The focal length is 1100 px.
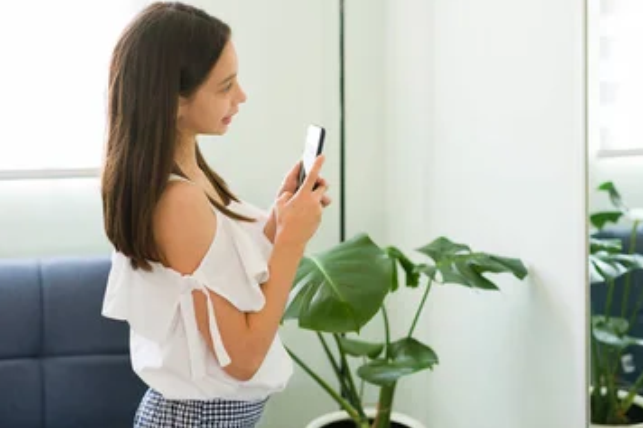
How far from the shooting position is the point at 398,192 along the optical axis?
3118 mm

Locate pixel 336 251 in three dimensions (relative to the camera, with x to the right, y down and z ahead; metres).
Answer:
(0.03, 0.08, 2.31)

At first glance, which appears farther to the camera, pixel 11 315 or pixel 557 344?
pixel 11 315

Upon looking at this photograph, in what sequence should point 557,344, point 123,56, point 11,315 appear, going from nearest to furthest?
point 123,56 < point 557,344 < point 11,315

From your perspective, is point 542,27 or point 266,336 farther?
point 542,27

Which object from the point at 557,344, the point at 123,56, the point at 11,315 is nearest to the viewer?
the point at 123,56

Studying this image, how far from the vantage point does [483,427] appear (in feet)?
8.62

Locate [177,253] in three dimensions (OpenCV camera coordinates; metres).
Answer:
(-0.22, 0.06, 1.70)

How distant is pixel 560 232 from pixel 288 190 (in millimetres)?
581

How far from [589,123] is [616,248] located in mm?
249

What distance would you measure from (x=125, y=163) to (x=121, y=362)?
118 cm

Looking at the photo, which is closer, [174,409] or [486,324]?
[174,409]

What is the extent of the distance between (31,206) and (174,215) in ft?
4.59

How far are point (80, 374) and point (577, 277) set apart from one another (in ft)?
4.23

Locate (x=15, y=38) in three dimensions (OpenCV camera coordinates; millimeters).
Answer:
(-806, -461, 2878)

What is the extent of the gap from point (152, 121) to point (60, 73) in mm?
1322

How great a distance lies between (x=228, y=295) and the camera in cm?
170

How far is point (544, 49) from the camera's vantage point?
2.24 m

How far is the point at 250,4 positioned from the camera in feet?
10.1

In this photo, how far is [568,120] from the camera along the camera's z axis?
2.16 meters

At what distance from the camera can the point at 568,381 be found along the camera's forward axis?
220cm

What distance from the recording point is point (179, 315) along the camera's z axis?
1774mm

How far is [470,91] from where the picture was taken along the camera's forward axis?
2.61 metres
